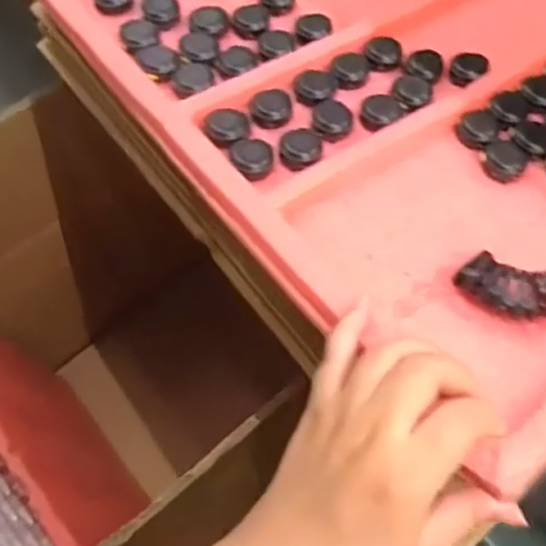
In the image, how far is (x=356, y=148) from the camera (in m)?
0.420

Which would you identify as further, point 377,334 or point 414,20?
point 414,20

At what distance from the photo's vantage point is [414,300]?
364 mm

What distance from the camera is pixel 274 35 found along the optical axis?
1.542 ft

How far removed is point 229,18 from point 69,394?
0.772m

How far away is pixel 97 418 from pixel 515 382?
886 millimetres

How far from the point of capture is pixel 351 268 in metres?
0.369

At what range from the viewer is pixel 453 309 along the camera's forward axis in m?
0.361

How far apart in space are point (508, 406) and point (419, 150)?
183 millimetres

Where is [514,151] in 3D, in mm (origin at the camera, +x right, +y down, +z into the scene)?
(166, -83, 423)

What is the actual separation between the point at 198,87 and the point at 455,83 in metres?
0.186

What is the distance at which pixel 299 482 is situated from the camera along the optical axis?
30.1cm

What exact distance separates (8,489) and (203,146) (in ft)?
1.422

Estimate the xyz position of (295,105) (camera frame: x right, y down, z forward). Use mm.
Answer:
(17, -117, 438)

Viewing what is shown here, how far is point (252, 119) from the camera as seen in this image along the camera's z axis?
431 mm

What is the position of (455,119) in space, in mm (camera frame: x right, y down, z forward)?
(129, -109, 436)

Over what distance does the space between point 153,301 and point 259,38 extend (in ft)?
2.544

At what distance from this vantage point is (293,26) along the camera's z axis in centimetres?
47.5

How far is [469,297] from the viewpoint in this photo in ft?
1.183
